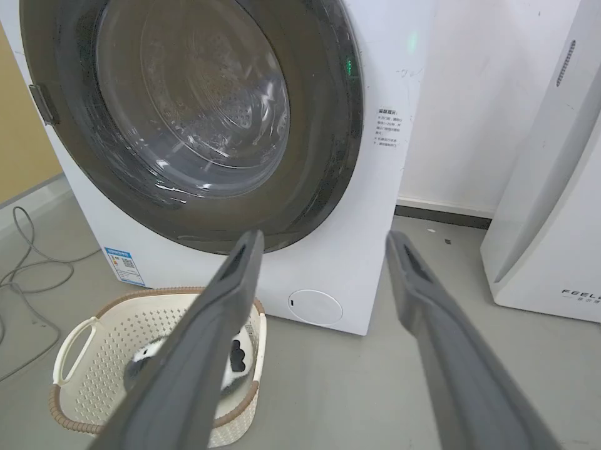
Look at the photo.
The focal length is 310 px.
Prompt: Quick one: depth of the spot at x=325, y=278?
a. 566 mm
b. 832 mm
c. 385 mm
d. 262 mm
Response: a

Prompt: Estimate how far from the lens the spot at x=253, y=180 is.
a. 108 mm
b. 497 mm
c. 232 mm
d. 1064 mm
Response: b

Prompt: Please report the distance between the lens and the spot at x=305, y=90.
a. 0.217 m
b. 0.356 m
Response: b

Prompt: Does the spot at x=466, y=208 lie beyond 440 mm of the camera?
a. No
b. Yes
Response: b

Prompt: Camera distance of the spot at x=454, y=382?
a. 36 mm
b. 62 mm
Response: b

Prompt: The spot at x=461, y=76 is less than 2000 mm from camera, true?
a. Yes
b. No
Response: a

